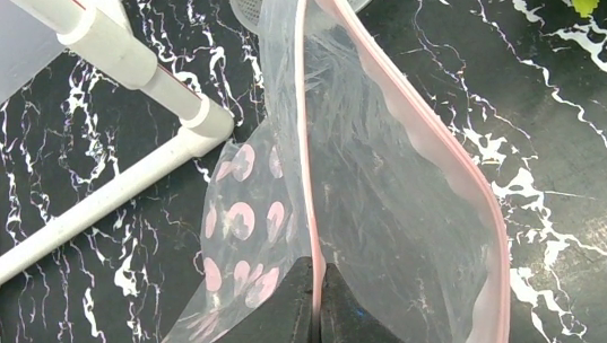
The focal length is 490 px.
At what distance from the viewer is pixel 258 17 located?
507mm

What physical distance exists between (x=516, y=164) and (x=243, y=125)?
0.25 metres

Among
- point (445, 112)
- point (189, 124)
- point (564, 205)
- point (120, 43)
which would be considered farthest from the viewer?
point (189, 124)

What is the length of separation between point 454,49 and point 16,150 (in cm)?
54.8

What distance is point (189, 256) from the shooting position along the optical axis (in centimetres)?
45.1

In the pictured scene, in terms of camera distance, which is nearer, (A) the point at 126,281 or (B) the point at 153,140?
(A) the point at 126,281

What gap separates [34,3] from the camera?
306 mm

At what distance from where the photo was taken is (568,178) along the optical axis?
1.054 feet

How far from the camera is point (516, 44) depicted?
372 millimetres

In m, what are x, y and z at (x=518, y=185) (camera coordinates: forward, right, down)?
(0.335, 0.150, 0.010)

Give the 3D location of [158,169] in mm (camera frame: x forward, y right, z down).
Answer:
(476, -138, -1)

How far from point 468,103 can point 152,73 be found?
239mm

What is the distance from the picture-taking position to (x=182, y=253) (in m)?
0.46

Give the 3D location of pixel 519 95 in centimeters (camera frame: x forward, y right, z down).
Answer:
(35.7, 15.9, -5.6)

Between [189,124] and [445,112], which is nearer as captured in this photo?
[445,112]

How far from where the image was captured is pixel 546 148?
335 millimetres

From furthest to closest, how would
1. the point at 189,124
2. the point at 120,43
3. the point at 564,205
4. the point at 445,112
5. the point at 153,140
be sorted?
1. the point at 153,140
2. the point at 189,124
3. the point at 445,112
4. the point at 120,43
5. the point at 564,205

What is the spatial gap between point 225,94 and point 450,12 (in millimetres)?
224

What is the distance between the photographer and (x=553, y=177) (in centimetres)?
32.6

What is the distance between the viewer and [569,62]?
1.143 feet

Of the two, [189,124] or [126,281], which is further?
[126,281]

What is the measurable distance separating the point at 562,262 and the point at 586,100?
0.12m

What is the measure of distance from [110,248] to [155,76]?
8.33 inches
